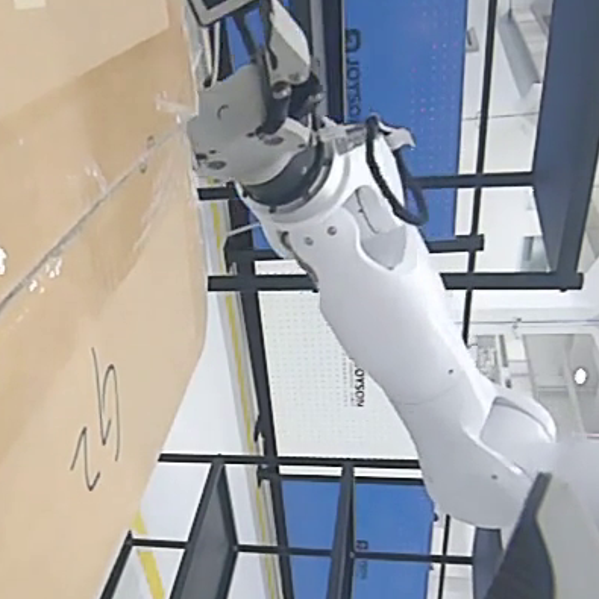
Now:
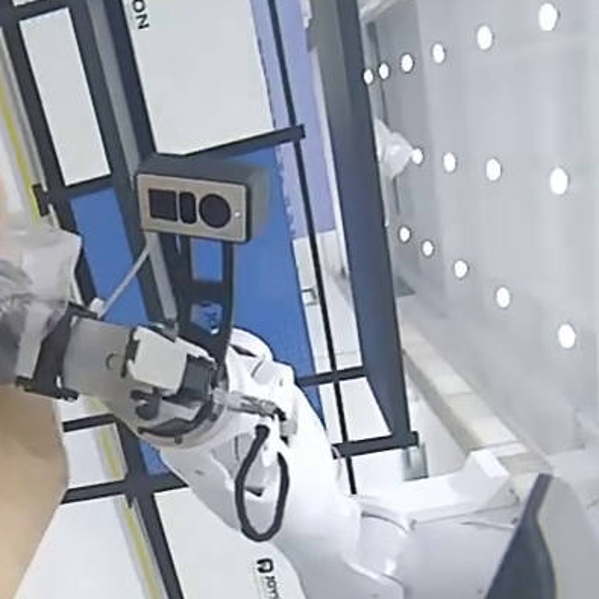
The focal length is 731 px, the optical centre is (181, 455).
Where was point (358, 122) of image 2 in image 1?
out of view
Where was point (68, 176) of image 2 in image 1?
out of view
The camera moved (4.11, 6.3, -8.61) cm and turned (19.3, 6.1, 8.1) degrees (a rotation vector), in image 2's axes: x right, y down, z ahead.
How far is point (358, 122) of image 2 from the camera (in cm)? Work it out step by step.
In image 1: out of view, so can't triangulate
Estimated depth: about 96.1 cm
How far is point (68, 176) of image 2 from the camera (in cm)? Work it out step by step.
In image 1: out of view, so can't triangulate
Estimated depth: about 306.9 cm
